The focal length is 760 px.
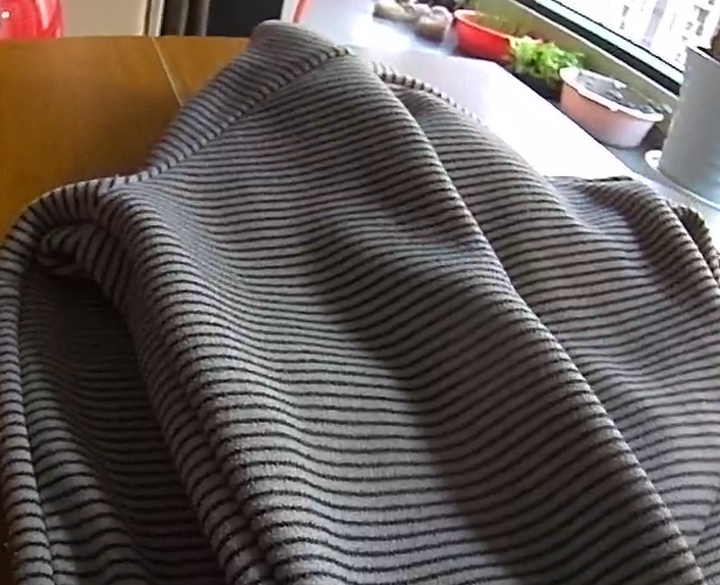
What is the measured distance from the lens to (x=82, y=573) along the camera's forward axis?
0.14m

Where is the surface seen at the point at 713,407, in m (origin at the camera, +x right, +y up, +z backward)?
(0.110, -0.032, -0.218)

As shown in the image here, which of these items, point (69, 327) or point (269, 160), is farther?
point (269, 160)

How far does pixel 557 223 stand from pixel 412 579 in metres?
0.15

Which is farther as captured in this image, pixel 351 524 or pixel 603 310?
pixel 603 310

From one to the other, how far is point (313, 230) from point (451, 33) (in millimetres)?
2851

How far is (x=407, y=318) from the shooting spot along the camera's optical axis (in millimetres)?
206

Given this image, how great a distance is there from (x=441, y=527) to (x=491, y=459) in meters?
0.02

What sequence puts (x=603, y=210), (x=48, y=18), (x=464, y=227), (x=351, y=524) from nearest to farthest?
(x=351, y=524)
(x=464, y=227)
(x=603, y=210)
(x=48, y=18)

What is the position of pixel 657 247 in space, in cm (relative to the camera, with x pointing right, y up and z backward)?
(10.5, 1.9, -25.7)

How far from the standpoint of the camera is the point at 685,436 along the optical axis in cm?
20.7

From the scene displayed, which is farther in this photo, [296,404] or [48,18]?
[48,18]

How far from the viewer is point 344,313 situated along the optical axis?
8.30 inches

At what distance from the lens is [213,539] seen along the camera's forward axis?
0.455 ft

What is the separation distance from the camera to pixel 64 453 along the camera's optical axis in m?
0.17

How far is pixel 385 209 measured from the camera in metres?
0.24

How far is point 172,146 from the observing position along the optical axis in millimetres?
250

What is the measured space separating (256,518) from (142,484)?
1.51 inches

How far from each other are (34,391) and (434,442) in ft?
0.34

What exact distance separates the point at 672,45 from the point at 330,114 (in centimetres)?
257.5

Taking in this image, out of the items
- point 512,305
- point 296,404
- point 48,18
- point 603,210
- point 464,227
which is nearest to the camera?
point 296,404

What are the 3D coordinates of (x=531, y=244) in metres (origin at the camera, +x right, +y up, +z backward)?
(0.057, 0.017, -0.252)

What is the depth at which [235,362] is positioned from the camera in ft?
0.56
